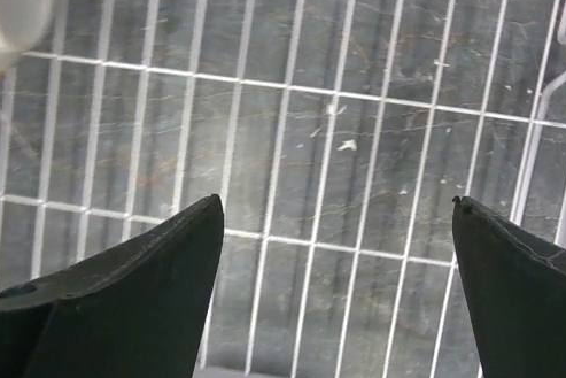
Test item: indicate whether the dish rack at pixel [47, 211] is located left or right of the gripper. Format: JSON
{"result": "left"}
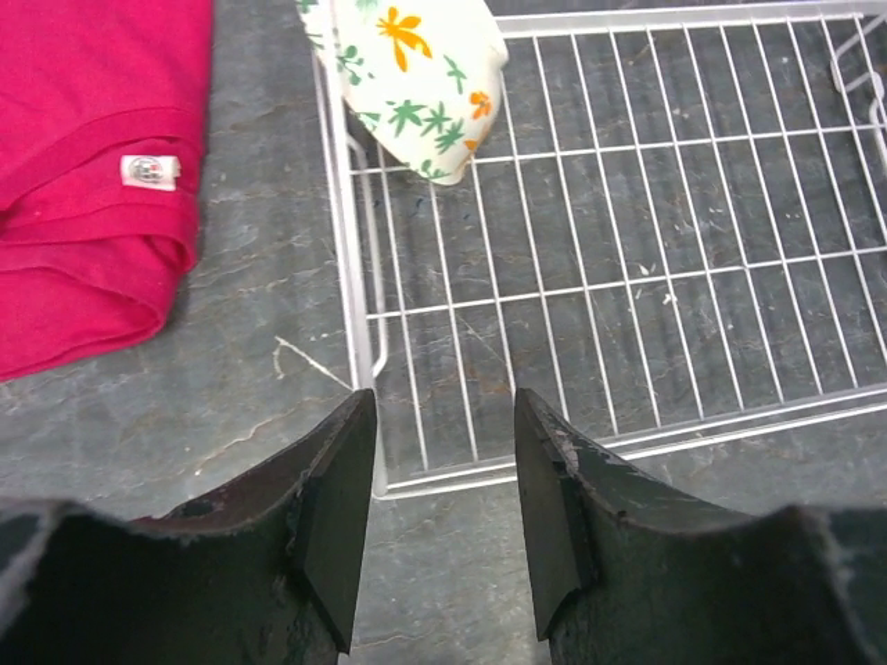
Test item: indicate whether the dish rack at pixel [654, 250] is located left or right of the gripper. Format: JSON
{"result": "right"}
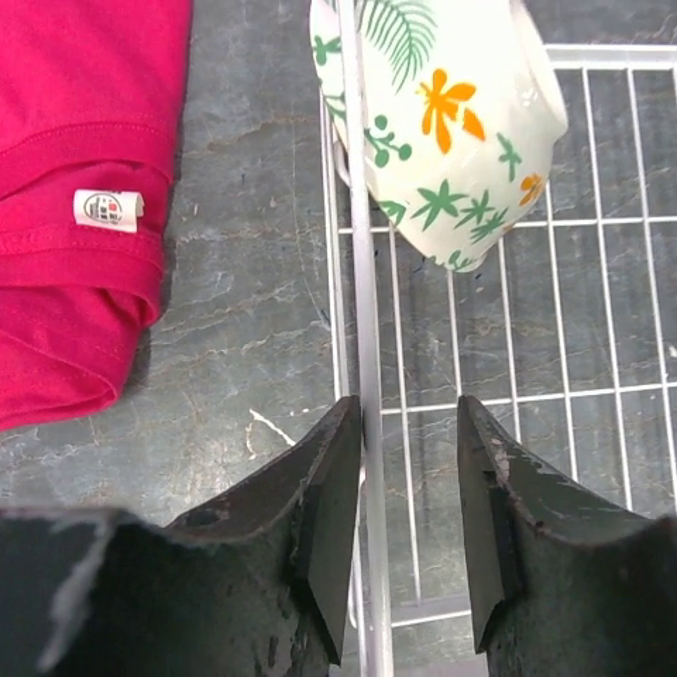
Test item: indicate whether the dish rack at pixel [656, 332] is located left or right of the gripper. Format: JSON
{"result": "right"}
